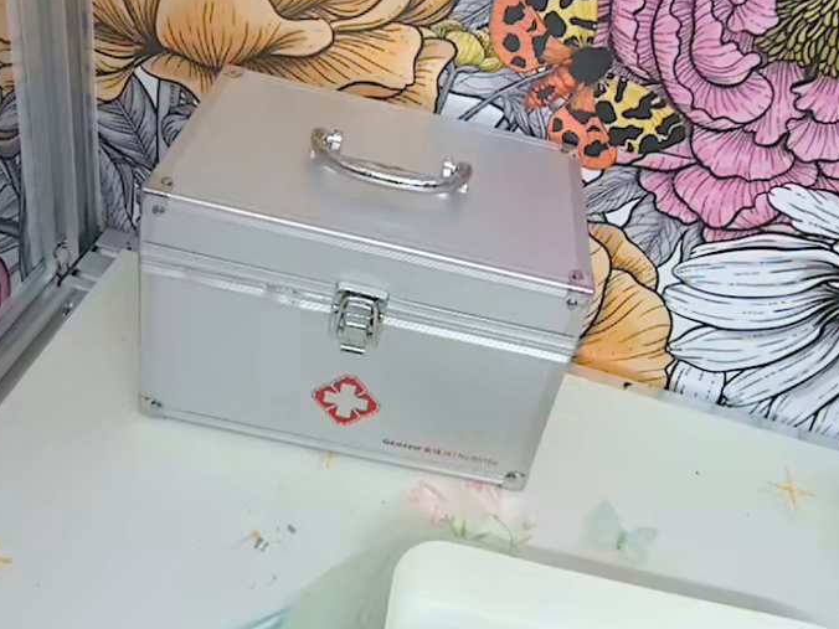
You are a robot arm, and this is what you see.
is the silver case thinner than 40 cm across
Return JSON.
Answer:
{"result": true}
